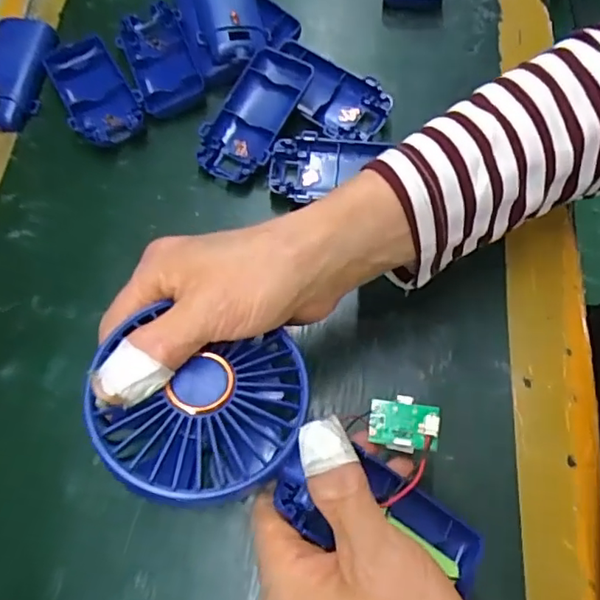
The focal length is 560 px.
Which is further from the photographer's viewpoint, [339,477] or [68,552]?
[68,552]

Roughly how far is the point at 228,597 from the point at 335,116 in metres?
0.304

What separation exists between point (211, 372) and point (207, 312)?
0.025 metres

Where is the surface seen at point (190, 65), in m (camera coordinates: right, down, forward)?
(-0.077, -0.166, 0.396)

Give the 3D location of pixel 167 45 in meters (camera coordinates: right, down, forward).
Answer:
(-0.097, -0.186, 0.410)

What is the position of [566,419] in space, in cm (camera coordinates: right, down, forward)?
(14.6, 6.6, 30.7)

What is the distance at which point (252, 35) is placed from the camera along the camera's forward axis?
1.267 ft

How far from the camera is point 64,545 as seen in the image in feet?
0.989

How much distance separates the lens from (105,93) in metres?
0.393

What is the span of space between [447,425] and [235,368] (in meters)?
0.142

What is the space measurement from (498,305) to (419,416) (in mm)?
117

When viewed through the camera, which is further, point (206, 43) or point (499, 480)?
point (206, 43)

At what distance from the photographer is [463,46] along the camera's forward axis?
1.361 feet

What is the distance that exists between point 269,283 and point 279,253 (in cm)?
1.4

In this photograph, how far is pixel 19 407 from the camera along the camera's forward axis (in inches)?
12.69

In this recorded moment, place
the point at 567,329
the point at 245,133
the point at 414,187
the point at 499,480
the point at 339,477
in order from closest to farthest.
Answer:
the point at 339,477 → the point at 414,187 → the point at 499,480 → the point at 567,329 → the point at 245,133

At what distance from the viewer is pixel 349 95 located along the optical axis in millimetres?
389

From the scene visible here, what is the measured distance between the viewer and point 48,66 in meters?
0.407

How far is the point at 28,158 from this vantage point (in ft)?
1.276

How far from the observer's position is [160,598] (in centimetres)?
28.4

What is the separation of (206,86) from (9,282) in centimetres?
18.8

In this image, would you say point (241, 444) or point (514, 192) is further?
point (514, 192)

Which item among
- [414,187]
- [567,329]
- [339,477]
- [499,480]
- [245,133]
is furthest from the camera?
[245,133]
